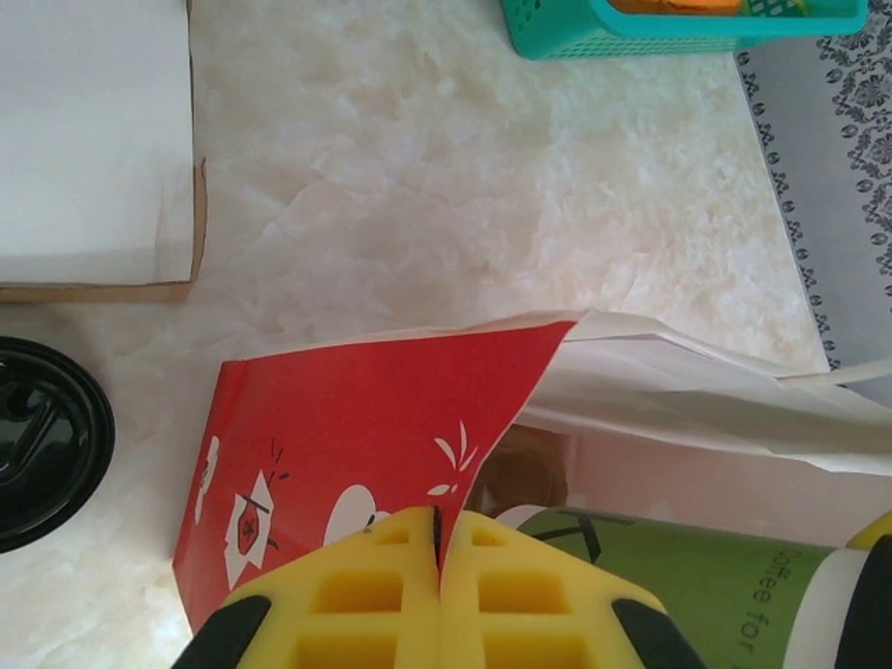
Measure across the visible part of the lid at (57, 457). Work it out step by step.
Physical span ≈ 7.8 cm
Opposite edges: (57, 351), (57, 527)
Apparent span = 527 − 351 = 176 px
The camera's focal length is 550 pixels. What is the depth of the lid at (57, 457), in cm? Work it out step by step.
Distance = focal length × physical span / apparent span = 550 × 7.8 / 176 = 24.4 cm
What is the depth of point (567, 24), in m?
0.358
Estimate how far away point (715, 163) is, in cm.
52.8
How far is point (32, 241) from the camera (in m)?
0.237
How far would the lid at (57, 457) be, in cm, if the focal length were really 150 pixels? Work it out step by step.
Distance = focal length × physical span / apparent span = 150 × 7.8 / 176 = 6.6 cm
